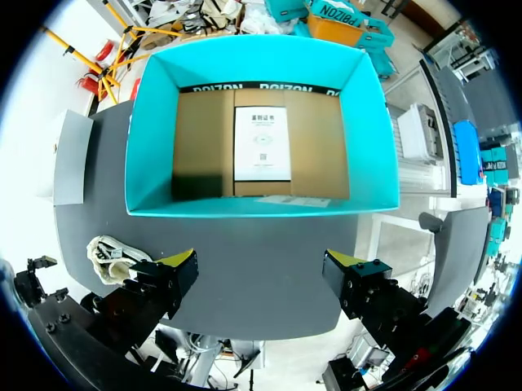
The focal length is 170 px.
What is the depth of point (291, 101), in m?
0.341
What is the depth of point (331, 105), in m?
0.342
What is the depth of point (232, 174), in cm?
34.4
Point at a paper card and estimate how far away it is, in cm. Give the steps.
Pixel: (263, 143)
Opposite edges: (234, 144), (289, 144)
Size in the image = 289 - 234 = 55 px
Physical size: about 11.3 cm
Distance from the camera = focal length * physical size / size in the image = 170 * 11.3 / 55 = 34.9 cm
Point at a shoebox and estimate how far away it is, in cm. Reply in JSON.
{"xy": [252, 61], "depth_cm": 25.2}
